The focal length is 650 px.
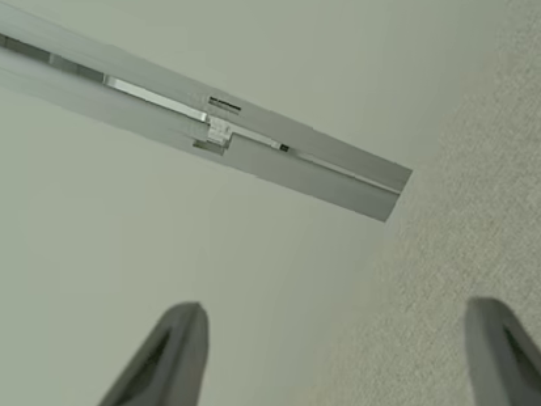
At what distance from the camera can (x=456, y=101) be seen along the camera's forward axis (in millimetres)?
421

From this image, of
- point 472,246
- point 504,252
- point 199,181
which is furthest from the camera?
point 199,181

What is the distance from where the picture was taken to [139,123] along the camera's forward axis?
0.741m

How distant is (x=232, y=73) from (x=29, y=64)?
0.212 metres

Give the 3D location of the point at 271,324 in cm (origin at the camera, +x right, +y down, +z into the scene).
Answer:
(0.3, 16.4, 86.0)

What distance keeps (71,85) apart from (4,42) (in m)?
0.077

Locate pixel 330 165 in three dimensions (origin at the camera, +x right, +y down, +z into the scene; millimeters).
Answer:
(72, -42, 763)

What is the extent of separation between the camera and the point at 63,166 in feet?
2.494

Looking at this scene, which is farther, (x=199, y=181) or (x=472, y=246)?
(x=199, y=181)

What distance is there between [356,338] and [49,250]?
51.1 cm

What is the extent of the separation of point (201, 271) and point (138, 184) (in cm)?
13.7

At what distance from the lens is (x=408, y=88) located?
0.724m

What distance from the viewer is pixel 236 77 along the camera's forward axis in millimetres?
720

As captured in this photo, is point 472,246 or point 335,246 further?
point 335,246

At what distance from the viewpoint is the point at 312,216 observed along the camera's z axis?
31.16 inches

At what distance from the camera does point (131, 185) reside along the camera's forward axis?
0.771m

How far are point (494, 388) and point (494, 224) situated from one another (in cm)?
22.4

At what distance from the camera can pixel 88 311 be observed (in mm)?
846

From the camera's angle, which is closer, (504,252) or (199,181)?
(504,252)

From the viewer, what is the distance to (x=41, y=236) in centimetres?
79.9

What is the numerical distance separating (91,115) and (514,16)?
0.490 meters

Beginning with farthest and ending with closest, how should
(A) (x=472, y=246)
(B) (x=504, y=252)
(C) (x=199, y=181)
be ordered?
1. (C) (x=199, y=181)
2. (A) (x=472, y=246)
3. (B) (x=504, y=252)

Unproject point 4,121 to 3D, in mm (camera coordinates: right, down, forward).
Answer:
(-289, -87, 737)
